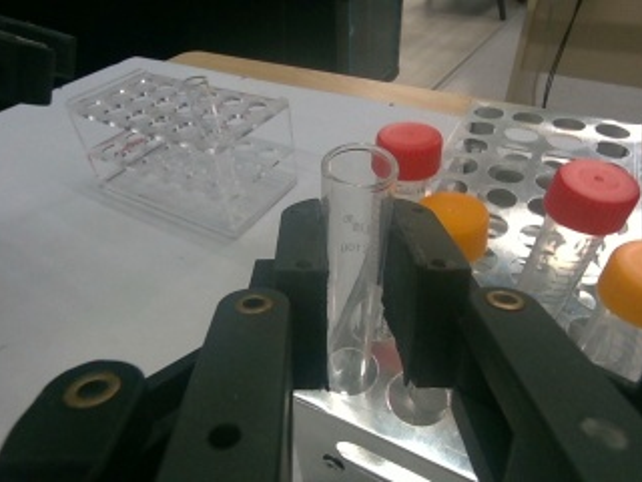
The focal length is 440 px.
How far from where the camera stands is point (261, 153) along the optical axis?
33.2 centimetres

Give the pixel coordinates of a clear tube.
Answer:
(354, 250)

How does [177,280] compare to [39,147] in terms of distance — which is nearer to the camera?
[177,280]

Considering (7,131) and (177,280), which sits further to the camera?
(7,131)

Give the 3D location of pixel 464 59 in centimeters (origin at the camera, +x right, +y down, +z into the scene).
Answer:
(83.5, -105.6, 252.4)

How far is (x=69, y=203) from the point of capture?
0.358m

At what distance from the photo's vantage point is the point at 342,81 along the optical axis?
57.5 centimetres

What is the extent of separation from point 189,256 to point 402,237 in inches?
9.46

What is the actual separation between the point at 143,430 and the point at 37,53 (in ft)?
0.562

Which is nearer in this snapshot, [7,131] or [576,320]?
[576,320]

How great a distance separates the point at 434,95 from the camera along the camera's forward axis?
1.739 feet

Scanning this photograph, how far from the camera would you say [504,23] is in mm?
3045

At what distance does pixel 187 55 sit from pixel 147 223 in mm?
453

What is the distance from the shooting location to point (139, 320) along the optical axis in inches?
10.26

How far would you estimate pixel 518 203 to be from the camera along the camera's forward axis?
0.206m

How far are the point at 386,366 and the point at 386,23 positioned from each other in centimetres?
199.3

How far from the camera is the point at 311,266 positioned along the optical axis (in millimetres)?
78

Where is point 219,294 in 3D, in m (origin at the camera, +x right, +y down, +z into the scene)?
(-0.063, 0.033, 0.273)
